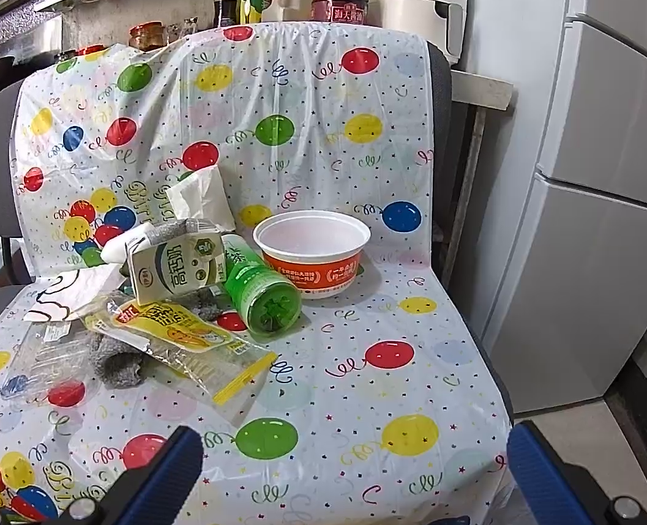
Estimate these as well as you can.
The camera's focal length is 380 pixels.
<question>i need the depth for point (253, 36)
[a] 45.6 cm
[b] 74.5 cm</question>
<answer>a</answer>
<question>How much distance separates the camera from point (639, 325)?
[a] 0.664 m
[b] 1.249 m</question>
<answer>a</answer>
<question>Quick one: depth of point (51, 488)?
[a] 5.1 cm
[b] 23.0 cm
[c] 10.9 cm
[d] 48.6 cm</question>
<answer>b</answer>
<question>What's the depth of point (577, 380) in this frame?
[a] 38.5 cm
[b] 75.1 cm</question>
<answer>b</answer>
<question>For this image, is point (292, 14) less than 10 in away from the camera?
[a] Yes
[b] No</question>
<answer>b</answer>
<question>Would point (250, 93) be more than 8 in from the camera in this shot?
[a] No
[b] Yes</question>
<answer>b</answer>
